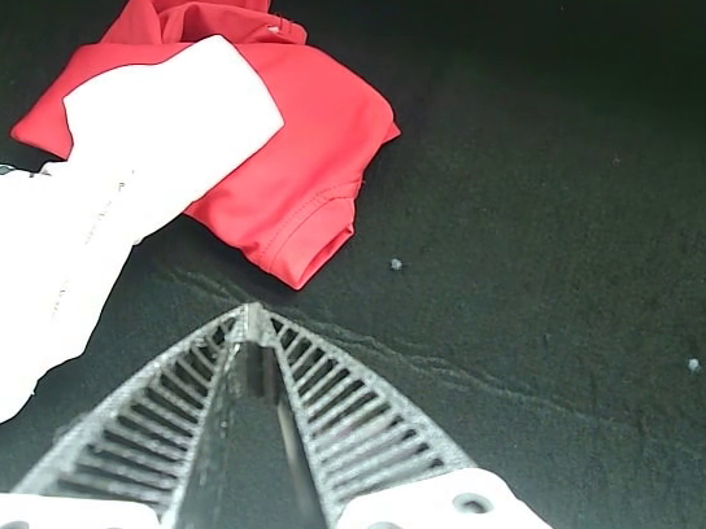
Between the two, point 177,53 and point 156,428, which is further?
point 177,53

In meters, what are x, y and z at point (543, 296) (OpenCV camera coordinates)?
(0.106, 0.018, 0.340)

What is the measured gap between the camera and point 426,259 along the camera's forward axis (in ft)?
1.184

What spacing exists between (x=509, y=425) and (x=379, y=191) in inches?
6.24

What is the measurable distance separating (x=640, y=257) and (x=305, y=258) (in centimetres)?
18.5

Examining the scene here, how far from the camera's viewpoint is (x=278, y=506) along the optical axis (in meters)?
0.343

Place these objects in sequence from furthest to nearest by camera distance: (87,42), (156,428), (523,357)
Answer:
1. (87,42)
2. (523,357)
3. (156,428)

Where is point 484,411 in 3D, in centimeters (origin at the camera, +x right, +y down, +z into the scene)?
(7.1, 8.0, 33.1)

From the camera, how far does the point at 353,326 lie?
359 mm

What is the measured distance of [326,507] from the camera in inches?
3.22

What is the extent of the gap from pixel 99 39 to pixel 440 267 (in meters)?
0.340

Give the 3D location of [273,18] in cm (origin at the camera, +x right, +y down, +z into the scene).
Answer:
(-5.6, -17.4, 41.1)

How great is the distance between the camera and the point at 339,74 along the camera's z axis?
1.208ft

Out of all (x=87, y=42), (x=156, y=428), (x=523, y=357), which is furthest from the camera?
(x=87, y=42)

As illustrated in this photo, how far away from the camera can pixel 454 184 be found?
0.370 metres

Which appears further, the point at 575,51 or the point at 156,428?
the point at 575,51

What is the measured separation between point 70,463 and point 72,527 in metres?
0.016

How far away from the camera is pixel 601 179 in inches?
13.77

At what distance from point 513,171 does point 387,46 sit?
12.9cm

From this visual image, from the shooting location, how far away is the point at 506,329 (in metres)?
0.340

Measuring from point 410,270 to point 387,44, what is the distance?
0.540ft

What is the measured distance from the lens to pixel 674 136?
1.137 feet

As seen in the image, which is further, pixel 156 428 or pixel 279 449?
pixel 279 449
